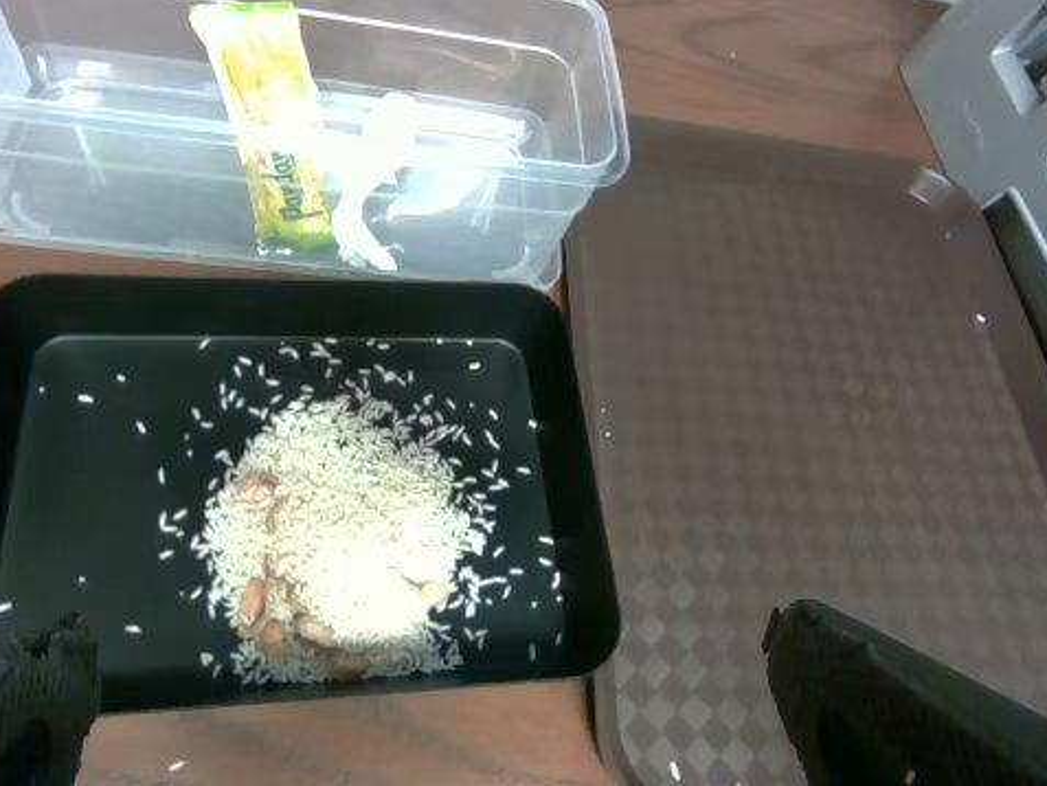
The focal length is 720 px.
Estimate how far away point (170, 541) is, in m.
0.32
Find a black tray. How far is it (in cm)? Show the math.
Position in the image: (53, 499)
Endpoints: (261, 282), (261, 699)
Apparent size = 699 - 282 = 417 px
Physical size ≈ 19.0 cm
Distance from the camera = focal length · physical size / apparent size = 720 · 19.0 / 417 = 32.8 cm
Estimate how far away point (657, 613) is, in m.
0.34
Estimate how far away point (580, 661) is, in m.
0.31
